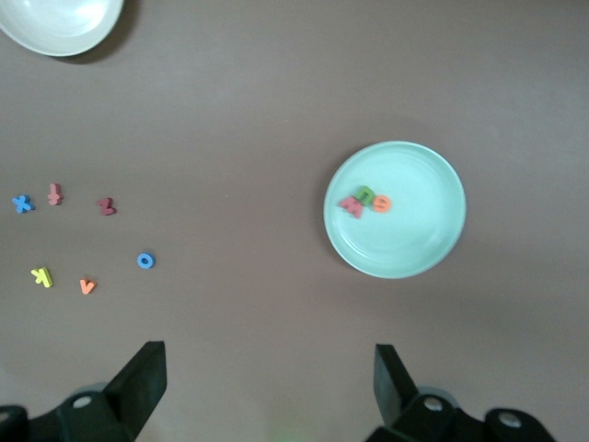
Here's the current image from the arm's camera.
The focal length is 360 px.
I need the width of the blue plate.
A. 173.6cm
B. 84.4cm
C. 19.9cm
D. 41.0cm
C
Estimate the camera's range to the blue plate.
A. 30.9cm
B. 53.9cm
B
